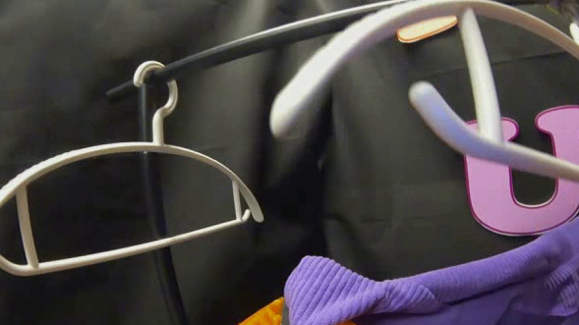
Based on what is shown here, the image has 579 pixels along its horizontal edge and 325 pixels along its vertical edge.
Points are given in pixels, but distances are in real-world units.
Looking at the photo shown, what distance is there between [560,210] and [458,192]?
227mm

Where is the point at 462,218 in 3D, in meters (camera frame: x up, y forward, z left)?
(-0.133, 0.563, -0.352)

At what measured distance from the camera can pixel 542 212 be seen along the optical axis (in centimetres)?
44.1

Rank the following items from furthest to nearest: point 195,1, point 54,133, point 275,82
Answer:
point 275,82 > point 195,1 > point 54,133

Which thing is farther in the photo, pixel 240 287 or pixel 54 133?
pixel 240 287

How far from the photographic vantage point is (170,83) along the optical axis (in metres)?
0.28

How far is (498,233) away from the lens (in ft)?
1.63

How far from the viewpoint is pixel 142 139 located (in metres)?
0.27

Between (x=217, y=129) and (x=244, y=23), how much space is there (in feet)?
1.06

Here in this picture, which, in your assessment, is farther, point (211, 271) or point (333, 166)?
point (333, 166)

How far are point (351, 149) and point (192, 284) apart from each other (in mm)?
493

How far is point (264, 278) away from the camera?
1.936 feet

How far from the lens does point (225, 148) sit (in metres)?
0.58

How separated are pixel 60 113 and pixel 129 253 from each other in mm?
317

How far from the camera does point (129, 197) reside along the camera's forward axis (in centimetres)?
45.6

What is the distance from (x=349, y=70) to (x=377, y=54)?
0.283 feet

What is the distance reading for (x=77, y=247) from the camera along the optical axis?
15.11 inches

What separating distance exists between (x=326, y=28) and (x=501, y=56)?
50.8cm

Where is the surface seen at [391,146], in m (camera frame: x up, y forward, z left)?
(0.039, 0.681, -0.231)

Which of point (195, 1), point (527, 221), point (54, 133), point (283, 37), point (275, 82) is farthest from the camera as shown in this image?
point (275, 82)

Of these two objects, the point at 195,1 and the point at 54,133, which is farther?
the point at 195,1

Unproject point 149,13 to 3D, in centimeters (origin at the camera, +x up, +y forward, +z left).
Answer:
(32.4, 50.0, 27.2)

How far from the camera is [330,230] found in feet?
2.55
